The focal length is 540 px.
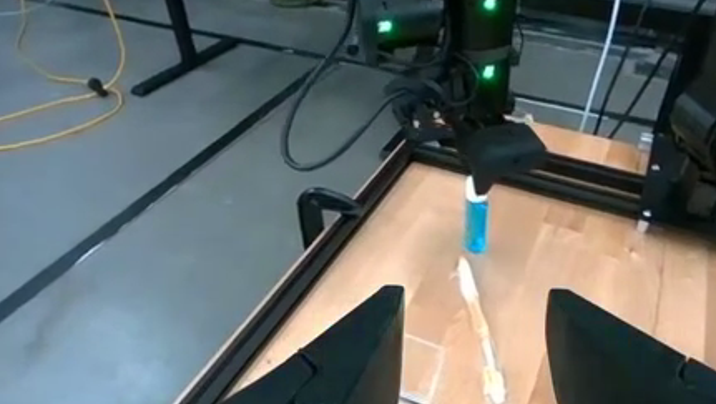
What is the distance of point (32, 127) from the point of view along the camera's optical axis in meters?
2.627

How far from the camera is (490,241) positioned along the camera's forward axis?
60.8 centimetres

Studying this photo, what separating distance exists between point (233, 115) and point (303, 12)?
1.429 metres

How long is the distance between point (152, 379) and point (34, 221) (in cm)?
93.4

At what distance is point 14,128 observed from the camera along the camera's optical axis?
261.8 cm

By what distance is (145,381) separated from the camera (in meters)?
1.502

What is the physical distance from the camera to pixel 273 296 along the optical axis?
54.0 cm

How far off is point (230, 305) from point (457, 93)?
4.581 ft

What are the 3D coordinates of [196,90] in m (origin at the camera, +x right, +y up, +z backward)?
(-0.811, 0.568, -2.882)

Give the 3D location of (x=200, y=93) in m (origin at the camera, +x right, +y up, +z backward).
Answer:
(-0.785, 0.544, -2.847)

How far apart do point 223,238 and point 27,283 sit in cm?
60.5

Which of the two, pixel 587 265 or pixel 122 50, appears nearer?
pixel 587 265

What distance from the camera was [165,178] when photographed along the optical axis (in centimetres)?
225.3

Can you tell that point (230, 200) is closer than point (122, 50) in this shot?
Yes

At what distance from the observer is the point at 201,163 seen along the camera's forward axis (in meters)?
2.345

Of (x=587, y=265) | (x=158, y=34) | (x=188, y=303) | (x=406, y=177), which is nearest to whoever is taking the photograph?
(x=587, y=265)

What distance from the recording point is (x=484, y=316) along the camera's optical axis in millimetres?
524

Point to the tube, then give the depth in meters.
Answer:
(477, 223), 0.575 meters
